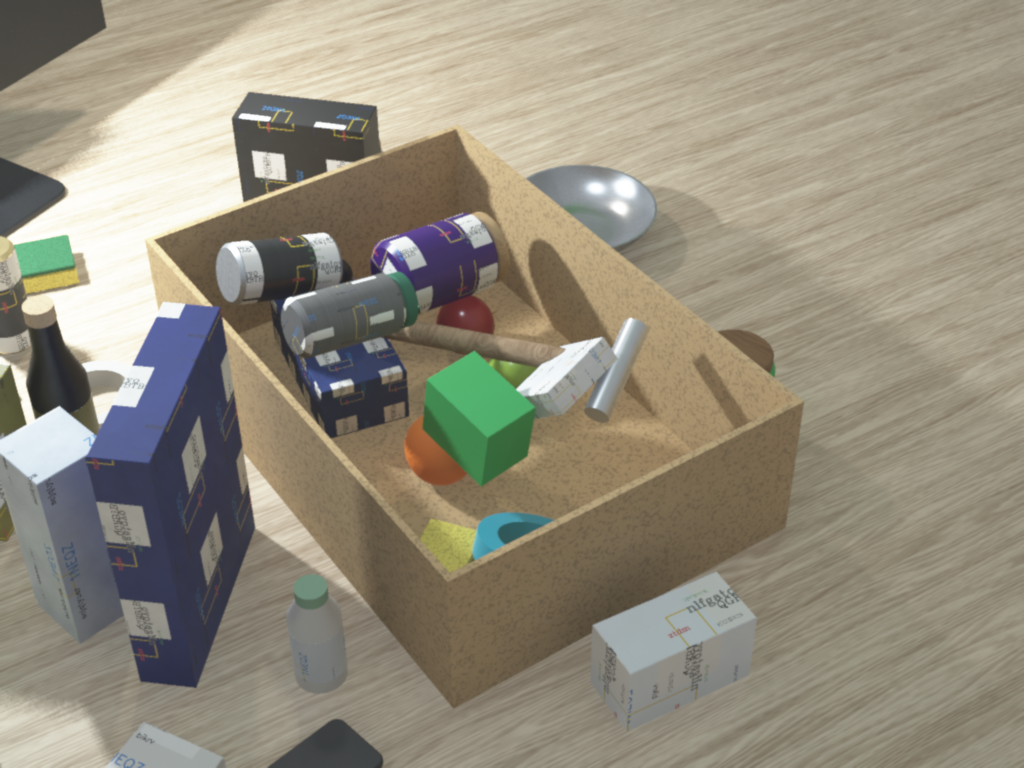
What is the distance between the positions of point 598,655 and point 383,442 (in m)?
0.401

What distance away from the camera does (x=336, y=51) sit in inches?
93.84

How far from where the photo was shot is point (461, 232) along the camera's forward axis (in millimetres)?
1773

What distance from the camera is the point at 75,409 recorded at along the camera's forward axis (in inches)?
63.45

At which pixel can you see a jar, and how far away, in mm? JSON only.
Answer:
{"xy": [446, 258], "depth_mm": 1753}

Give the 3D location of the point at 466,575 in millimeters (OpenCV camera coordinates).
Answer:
(-38, 162, 1374)

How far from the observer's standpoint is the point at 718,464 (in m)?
1.507

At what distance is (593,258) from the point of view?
68.83 inches

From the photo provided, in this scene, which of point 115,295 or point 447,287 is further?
point 115,295

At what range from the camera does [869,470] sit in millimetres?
1706

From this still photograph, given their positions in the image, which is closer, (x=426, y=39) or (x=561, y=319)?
(x=561, y=319)

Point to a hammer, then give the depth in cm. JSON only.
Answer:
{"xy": [537, 355], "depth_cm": 165.1}

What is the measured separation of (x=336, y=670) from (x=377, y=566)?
0.332 ft

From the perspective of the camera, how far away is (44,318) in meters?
1.549

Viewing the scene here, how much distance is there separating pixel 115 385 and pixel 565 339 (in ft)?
1.673

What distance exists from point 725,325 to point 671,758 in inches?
24.33

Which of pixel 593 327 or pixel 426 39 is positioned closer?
pixel 593 327

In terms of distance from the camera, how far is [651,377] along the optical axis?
5.712 feet

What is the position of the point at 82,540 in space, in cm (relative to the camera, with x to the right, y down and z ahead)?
(-38.9, 14.2, 147.1)
